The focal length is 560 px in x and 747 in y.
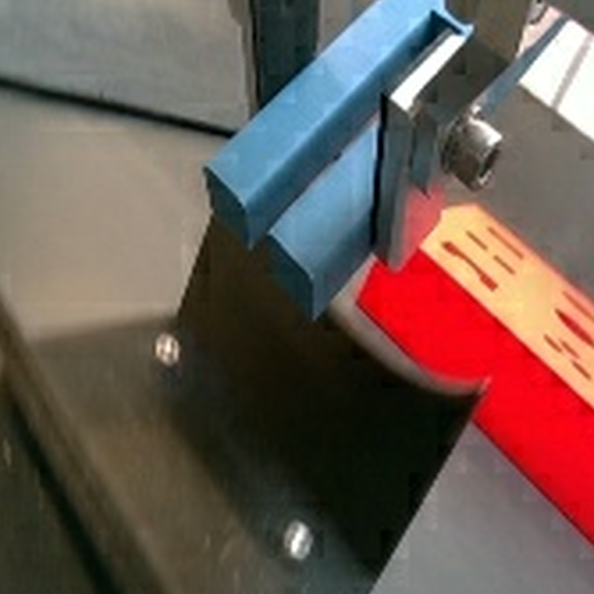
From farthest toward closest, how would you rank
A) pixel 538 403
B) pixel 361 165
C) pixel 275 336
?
pixel 538 403, pixel 275 336, pixel 361 165

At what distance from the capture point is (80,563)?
0.157 meters

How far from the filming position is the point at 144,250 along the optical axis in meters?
0.284

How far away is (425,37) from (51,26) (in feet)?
0.919

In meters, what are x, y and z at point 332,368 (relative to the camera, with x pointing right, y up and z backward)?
(0.013, -0.019, -0.204)

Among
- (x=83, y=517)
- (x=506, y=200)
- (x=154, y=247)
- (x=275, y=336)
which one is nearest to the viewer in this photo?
(x=83, y=517)

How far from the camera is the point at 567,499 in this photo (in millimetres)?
319

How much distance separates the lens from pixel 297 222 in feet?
0.421

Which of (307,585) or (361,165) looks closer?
(361,165)

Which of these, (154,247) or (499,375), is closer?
(154,247)

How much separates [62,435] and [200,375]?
0.199ft

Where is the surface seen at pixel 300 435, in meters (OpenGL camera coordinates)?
(0.001, -0.040, -0.214)

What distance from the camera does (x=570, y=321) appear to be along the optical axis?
41.6 centimetres

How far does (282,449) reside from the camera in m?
0.220

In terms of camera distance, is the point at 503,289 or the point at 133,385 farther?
the point at 503,289

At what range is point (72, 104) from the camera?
35.8cm

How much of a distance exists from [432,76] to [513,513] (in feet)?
0.783

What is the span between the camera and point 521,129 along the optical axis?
22.75 inches

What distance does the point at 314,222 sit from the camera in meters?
0.127

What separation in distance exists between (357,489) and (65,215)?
0.171 meters

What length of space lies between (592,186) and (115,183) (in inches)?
18.11

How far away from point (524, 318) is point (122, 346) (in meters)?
0.255

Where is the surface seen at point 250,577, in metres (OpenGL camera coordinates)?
(-0.014, -0.065, -0.173)
